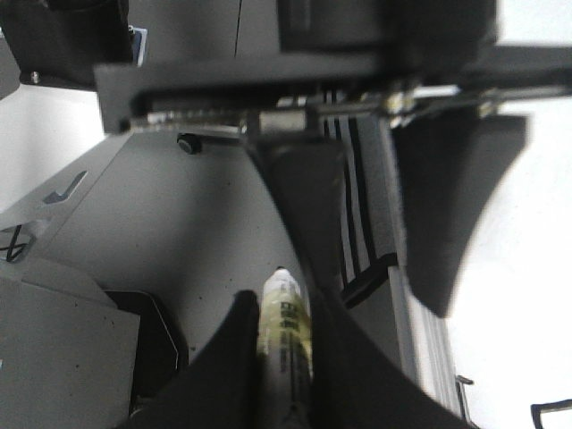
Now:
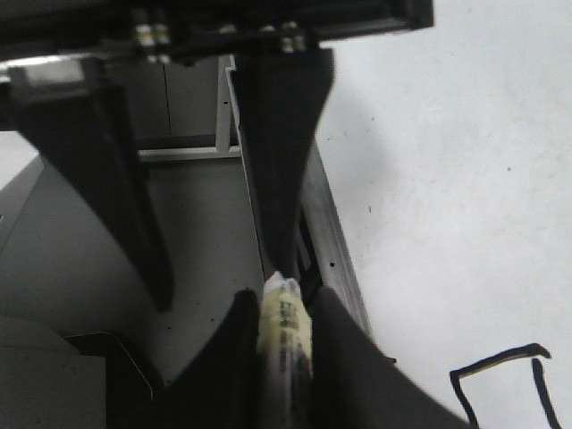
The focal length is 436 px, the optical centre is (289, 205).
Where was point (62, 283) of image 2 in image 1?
[106, 238]
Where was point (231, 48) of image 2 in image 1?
moved
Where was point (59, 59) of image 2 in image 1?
moved
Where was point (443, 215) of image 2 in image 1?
[546, 249]
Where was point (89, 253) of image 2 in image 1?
[135, 213]
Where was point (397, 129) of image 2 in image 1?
hidden
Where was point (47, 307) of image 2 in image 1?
[90, 258]
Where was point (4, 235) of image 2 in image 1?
[85, 190]
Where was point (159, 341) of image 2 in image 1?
[189, 309]
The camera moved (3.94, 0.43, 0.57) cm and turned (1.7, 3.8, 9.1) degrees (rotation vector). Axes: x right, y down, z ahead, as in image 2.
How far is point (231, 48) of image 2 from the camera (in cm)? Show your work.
Match in image 1: it moved, so can't triangulate
Depth: about 13.0 cm
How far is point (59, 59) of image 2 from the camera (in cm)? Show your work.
Match in image 1: it moved, so can't triangulate
Depth: about 11.3 cm
